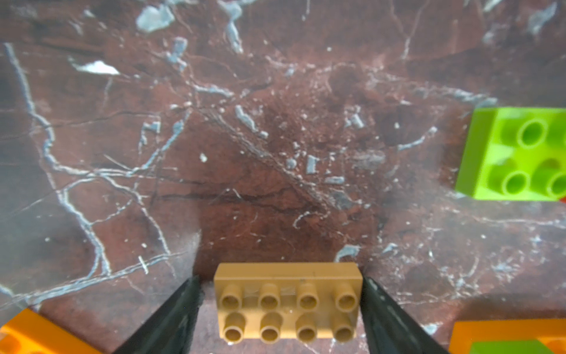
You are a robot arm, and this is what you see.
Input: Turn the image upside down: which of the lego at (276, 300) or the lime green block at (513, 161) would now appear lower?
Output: the lime green block
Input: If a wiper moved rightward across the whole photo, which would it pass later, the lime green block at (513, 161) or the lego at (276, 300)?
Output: the lime green block
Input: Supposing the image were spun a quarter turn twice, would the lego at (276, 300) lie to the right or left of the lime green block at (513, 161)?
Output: right
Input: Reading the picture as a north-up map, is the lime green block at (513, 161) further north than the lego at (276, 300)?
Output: yes
